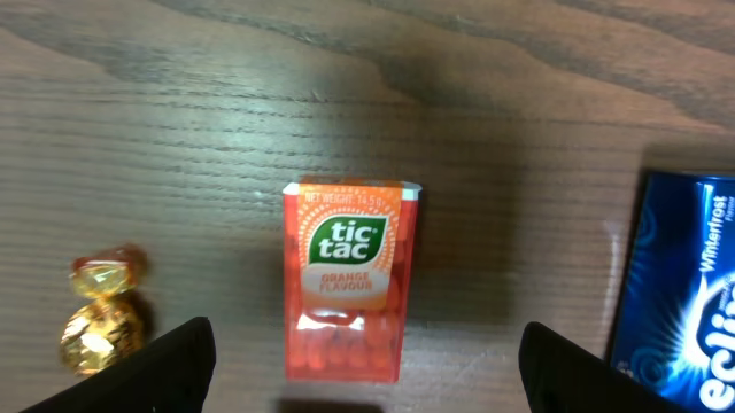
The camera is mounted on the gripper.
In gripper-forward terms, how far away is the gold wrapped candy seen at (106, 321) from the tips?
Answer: 11 mm.
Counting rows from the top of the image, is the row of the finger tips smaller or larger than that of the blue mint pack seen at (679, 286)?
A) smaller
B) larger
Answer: B
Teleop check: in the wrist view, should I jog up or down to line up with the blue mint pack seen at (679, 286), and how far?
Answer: Up: 3 mm.
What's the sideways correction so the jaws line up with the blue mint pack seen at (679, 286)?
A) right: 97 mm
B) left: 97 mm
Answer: A
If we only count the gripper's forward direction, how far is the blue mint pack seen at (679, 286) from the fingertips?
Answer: 23 mm.
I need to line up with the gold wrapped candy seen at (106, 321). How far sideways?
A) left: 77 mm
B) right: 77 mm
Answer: A
